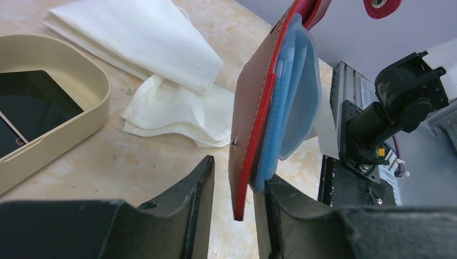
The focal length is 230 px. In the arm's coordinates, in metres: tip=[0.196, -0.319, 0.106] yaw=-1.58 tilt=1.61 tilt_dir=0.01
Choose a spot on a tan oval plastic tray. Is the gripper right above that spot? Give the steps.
Tan oval plastic tray: at (30, 52)
Where the gripper would land: (232, 159)
Gap right in the picture ≈ -0.178 m
Gap up in the picture ≈ 0.109 m
Picture right, in the arm's axes = (cos(yaw), sin(yaw)) = (cos(-1.58), sin(-1.58)) = (-0.009, -1.000)
Picture up, in the arm's axes = (-sin(yaw), cos(yaw)) = (1.000, -0.009)
Move = gap right · picture right + gap up · picture up = -0.178 · (-0.009, -1.000) + 0.109 · (1.000, -0.009) = (0.111, 0.177) m
New position = tip + move = (0.196, -0.319) + (0.111, 0.177) = (0.307, -0.142) m
Length of the move = √(0.111² + 0.177²) = 0.209 m
Lined up (within 0.02 m)? 0.209 ≥ 0.02, so no
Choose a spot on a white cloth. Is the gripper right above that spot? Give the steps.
White cloth: at (138, 33)
Where the gripper would land: (232, 159)
Gap right in the picture ≈ -0.106 m
Gap up in the picture ≈ 0.201 m
Picture right, in the arm's axes = (cos(yaw), sin(yaw)) = (cos(-1.58), sin(-1.58)) = (-0.009, -1.000)
Picture up, in the arm's axes = (-sin(yaw), cos(yaw)) = (1.000, -0.009)
Move = gap right · picture right + gap up · picture up = -0.106 · (-0.009, -1.000) + 0.201 · (1.000, -0.009) = (0.202, 0.104) m
New position = tip + move = (0.196, -0.319) + (0.202, 0.104) = (0.398, -0.215) m
Length of the move = √(0.202² + 0.104²) = 0.227 m
Lined up (within 0.02 m)? 0.227 ≥ 0.02, so no
